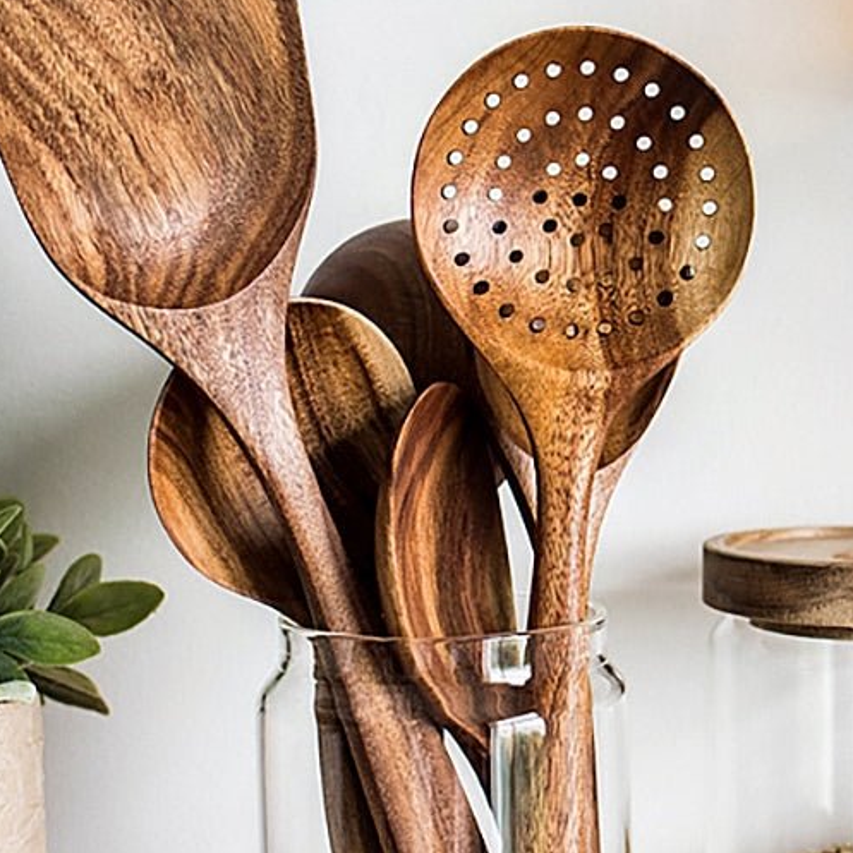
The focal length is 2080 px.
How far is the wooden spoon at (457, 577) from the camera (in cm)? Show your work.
Edges: (429, 385), (480, 771)
Physical size across the line of sight ≈ 13.2 cm
Size in pixels = √((480 - 429)² + (771 - 385)²) = 389 px
Distance = focal length · physical size / size in pixels = 2080 · 13.2 / 389 = 70.6 cm
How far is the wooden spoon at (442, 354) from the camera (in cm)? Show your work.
Edges: (305, 284), (629, 459)
Physical size across the line of sight ≈ 13.3 cm
Size in pixels = √((629 - 305)² + (459 - 284)²) = 368 px
Distance = focal length · physical size / size in pixels = 2080 · 13.3 / 368 = 75.2 cm
